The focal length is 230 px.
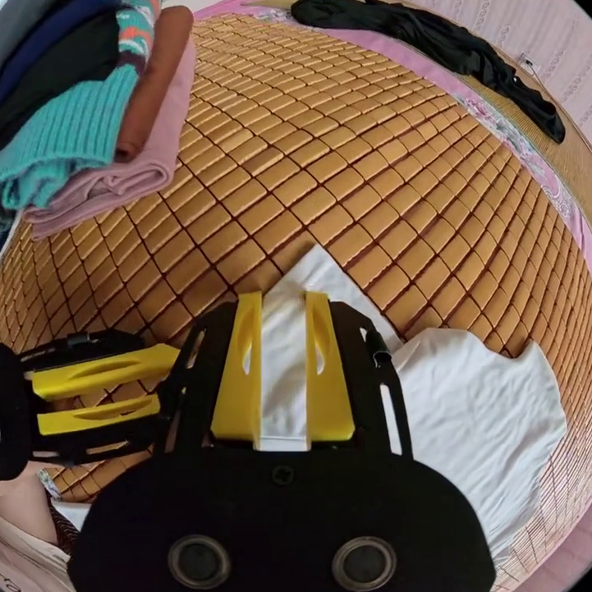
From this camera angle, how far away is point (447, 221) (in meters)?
0.18

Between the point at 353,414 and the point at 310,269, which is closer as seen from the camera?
the point at 353,414

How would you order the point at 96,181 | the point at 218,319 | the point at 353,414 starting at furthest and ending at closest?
1. the point at 96,181
2. the point at 218,319
3. the point at 353,414

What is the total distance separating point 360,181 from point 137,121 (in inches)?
7.73

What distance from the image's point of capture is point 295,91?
214 millimetres

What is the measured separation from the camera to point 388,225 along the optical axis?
17.7 cm

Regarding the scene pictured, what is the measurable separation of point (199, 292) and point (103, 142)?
0.13 m

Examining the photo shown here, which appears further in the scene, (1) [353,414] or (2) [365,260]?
(2) [365,260]

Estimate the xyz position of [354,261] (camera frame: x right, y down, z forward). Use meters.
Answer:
(0.044, -0.026, 0.170)

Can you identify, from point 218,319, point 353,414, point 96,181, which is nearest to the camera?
point 353,414

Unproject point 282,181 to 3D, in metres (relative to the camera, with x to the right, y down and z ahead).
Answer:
(-0.011, -0.098, 0.184)

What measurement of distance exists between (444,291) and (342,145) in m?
0.16

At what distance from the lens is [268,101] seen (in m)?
0.21

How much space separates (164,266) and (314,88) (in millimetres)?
270

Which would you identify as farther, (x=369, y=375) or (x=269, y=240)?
(x=269, y=240)

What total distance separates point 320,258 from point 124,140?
0.18 metres

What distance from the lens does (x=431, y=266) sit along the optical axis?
0.17 m

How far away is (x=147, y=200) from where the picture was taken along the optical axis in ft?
0.60

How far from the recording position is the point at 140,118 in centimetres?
12.9

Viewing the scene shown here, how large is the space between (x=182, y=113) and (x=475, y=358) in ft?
1.19

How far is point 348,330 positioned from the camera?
0.303 feet

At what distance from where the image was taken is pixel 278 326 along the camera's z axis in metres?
0.16

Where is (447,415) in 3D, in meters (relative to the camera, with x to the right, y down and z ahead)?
(0.122, 0.094, 0.148)
